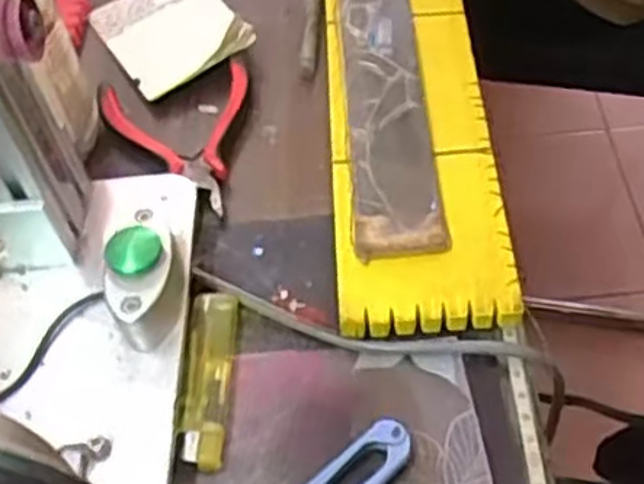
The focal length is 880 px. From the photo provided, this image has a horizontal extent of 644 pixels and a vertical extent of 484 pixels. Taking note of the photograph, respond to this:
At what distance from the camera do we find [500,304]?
387 millimetres

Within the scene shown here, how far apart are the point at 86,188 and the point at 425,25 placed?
0.207 metres

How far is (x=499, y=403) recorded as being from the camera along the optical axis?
1.252ft

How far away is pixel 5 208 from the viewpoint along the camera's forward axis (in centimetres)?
37.7

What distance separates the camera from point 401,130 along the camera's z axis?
0.445 meters

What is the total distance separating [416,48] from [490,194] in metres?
0.107

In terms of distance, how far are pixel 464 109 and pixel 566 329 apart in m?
0.714

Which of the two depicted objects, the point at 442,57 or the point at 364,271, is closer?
the point at 364,271

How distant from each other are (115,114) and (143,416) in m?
0.178

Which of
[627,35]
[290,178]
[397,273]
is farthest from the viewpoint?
[627,35]

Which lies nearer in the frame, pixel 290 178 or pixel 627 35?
pixel 290 178

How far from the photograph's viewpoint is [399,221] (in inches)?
16.12

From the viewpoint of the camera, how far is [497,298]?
0.388 meters

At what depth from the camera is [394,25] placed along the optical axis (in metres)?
0.487

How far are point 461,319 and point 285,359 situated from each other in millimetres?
79

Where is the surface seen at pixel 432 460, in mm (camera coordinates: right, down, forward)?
(45, 87, 360)

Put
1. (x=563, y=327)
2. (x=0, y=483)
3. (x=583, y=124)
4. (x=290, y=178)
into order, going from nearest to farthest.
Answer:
1. (x=0, y=483)
2. (x=290, y=178)
3. (x=563, y=327)
4. (x=583, y=124)

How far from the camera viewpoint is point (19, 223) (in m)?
0.384

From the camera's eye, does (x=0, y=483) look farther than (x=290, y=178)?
No

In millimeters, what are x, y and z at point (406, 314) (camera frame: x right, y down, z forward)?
(37, 31, 386)

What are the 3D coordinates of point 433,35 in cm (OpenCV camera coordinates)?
(6.3, -11.7, 48.8)

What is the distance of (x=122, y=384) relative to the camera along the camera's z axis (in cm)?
36.9

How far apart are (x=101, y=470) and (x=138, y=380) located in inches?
1.47
